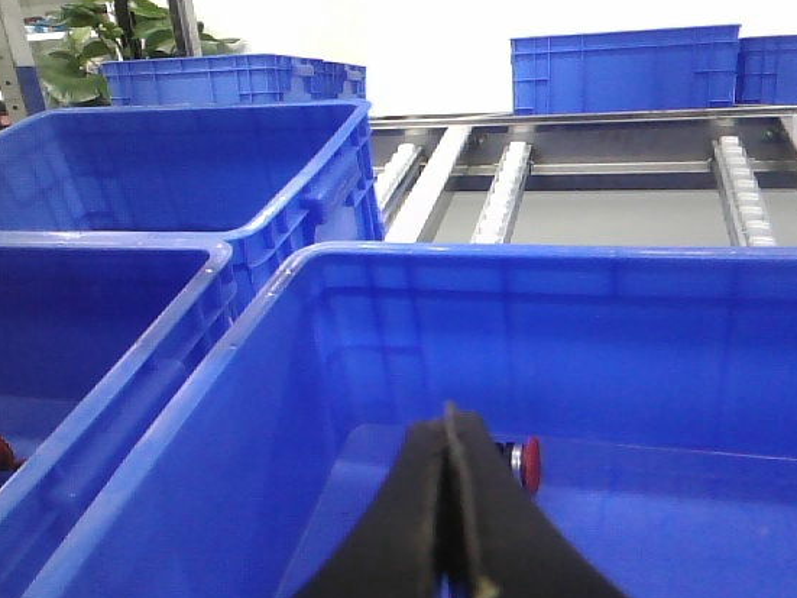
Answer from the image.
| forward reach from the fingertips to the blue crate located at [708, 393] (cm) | 32.3 |
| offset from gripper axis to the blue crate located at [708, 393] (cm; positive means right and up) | (17.8, -16.9) |
